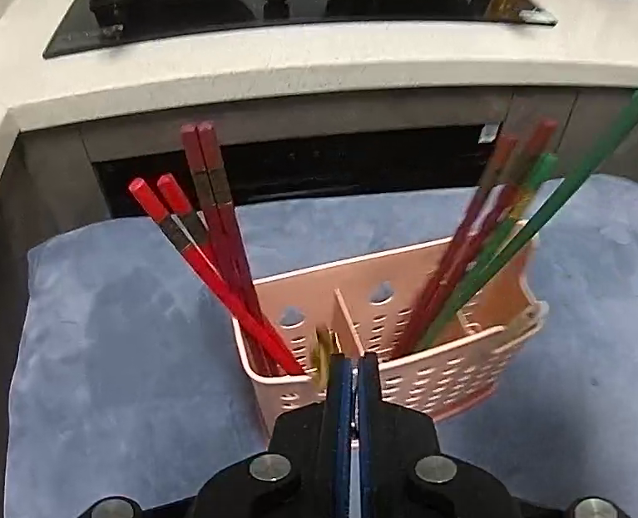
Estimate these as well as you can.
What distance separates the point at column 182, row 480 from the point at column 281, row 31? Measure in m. Roughly 0.542 m in a straight line.
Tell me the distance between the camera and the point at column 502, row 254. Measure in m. I'd estimate 0.263 m.
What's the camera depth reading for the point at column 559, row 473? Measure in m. It's roughly 0.343 m from the lens.
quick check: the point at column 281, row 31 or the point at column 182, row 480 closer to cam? The point at column 182, row 480, I think.
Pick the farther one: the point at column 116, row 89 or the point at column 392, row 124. It's the point at column 392, row 124.
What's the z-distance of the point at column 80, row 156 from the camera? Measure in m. 0.628 m.
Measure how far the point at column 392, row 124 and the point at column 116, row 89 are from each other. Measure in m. Somewhere around 0.365 m.
